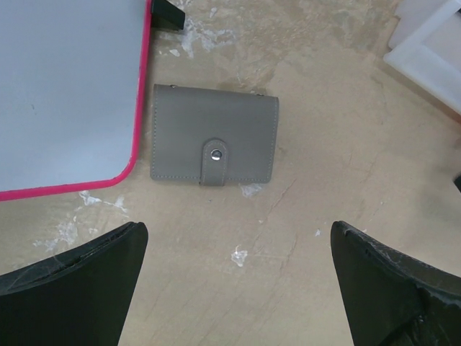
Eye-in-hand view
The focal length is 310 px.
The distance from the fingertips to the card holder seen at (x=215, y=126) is 5.0 inches.
